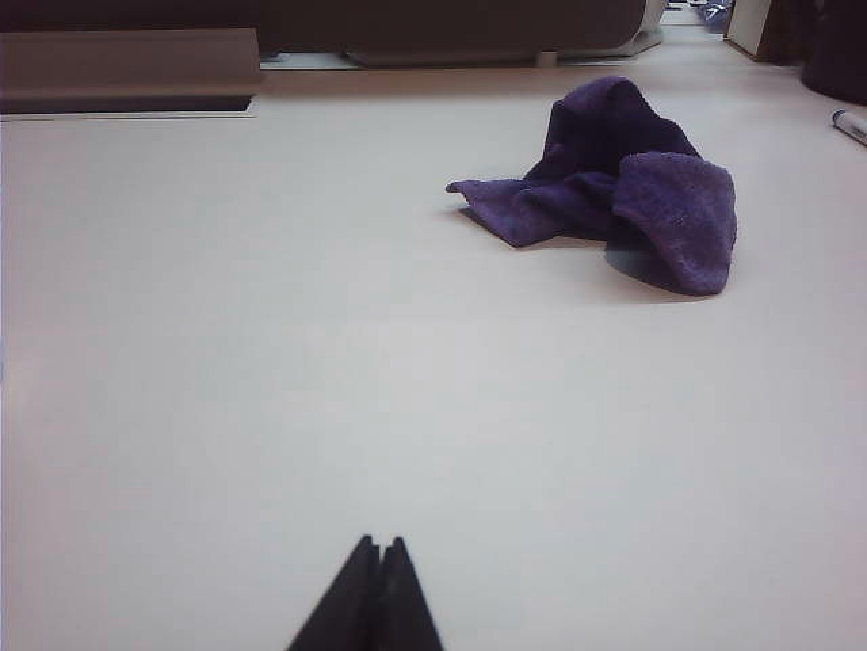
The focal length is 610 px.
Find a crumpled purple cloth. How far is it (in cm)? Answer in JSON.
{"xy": [617, 182], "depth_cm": 38.8}
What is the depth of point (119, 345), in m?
0.32
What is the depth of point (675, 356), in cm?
31.5
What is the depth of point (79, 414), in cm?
28.4
